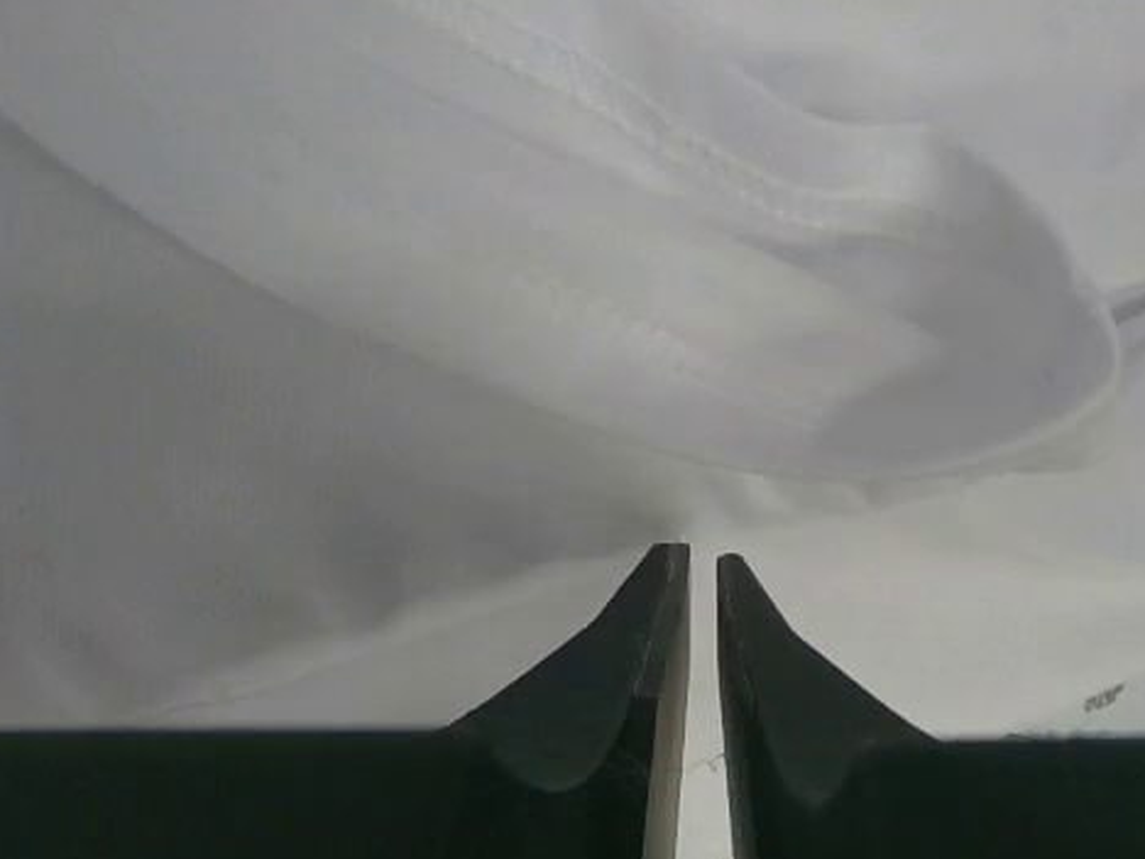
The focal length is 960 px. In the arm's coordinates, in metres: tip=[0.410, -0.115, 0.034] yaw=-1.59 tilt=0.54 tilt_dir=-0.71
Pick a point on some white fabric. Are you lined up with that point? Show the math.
White fabric: pixel (426, 250)
Going straight down, the gripper lands at: (652, 503)
Gap right in the picture ≈ -0.033 m
Gap up in the picture ≈ 0.047 m
Picture right, in the arm's axes = (cos(yaw), sin(yaw)) = (cos(-1.59), sin(-1.59)) = (-0.019, -1.000)
Picture up, in the arm's axes = (-sin(yaw), cos(yaw)) = (1.000, -0.019)
Move = gap right × picture right + gap up × picture up = -0.033 × (-0.019, -1.000) + 0.047 × (1.000, -0.019) = (0.048, 0.032) m
Goal = tip + move = (0.410, -0.115) + (0.048, 0.032) = (0.458, -0.083) m
Length of the move = √(0.048² + 0.032²) = 0.058 m
Lined up (within 0.02 m)? 0.058 ≥ 0.02, so no
